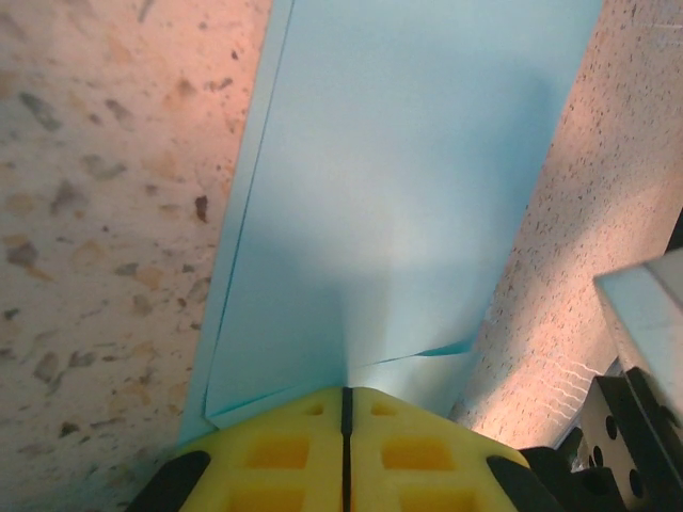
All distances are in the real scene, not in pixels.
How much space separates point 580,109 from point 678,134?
0.219 m

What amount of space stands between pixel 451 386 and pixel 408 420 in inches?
2.78

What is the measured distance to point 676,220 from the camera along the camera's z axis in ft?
1.471

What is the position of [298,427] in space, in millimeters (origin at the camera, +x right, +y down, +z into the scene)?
(-7, 29, 71)

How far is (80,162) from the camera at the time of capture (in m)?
0.044

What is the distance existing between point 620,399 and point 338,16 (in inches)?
5.08

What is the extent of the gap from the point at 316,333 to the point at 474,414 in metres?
0.117

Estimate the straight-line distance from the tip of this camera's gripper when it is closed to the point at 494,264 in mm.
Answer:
68

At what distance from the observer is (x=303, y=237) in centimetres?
7.0

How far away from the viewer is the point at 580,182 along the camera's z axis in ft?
0.551

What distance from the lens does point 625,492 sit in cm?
10.9

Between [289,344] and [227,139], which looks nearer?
[227,139]

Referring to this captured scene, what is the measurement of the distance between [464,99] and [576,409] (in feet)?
1.248

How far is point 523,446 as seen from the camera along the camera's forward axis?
0.866 feet

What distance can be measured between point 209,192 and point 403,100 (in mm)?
41

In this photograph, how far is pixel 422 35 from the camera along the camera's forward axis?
0.242 feet

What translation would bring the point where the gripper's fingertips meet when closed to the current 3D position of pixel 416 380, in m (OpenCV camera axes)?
(0.020, 0.001, 0.025)

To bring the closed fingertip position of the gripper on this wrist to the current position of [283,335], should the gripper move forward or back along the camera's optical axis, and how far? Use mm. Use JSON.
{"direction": "back", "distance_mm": 19}

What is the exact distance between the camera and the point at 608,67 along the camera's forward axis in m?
0.148

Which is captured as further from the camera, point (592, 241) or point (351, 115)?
point (592, 241)

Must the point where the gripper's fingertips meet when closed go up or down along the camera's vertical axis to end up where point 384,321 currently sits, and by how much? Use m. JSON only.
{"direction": "up", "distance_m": 0.019}

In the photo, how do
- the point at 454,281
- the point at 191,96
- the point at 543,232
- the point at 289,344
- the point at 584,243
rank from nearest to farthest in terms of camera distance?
the point at 191,96, the point at 289,344, the point at 454,281, the point at 543,232, the point at 584,243

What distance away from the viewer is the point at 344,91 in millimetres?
66

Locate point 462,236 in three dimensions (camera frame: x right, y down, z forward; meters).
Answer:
(0.032, -0.005, 0.110)

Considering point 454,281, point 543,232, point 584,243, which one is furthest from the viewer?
point 584,243

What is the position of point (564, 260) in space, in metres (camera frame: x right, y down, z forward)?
(0.101, 0.002, 0.188)

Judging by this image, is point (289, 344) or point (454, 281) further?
point (454, 281)
